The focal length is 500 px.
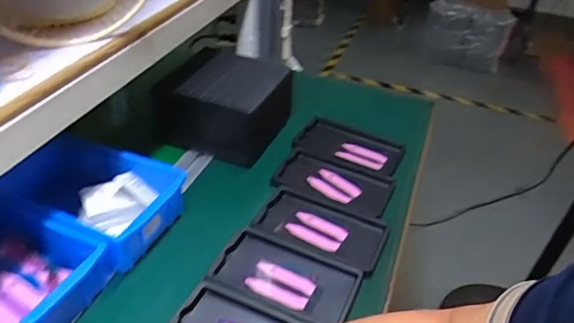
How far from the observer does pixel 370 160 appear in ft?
2.491

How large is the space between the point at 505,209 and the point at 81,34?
3.496 ft

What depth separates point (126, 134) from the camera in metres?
0.789

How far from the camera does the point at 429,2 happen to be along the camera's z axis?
2689 millimetres

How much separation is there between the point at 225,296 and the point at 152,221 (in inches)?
4.90

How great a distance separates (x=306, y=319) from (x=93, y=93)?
422 mm

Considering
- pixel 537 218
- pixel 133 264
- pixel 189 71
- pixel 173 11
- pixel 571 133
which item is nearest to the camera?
pixel 133 264

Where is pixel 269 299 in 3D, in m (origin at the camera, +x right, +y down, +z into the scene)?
(-0.019, 0.151, 0.549)

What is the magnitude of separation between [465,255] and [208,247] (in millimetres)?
805

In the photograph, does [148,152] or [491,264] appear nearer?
[148,152]

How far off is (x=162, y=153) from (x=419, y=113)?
0.553m

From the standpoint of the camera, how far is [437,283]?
1.345 m

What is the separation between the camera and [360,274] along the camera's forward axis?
574 mm

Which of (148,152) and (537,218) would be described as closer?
(148,152)

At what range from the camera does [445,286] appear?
1362 millimetres

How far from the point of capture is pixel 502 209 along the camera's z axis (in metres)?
1.224

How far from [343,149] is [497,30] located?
2.026 meters

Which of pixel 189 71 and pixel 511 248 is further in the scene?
pixel 511 248

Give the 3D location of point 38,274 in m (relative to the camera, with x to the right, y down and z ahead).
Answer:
(-0.259, 0.117, 0.521)

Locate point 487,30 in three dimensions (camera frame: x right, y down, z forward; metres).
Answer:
(0.984, -0.644, 2.451)

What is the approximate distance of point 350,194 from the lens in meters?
0.706

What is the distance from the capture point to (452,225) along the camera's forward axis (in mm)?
1220

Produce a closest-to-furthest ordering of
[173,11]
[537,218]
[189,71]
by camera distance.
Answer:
1. [173,11]
2. [189,71]
3. [537,218]
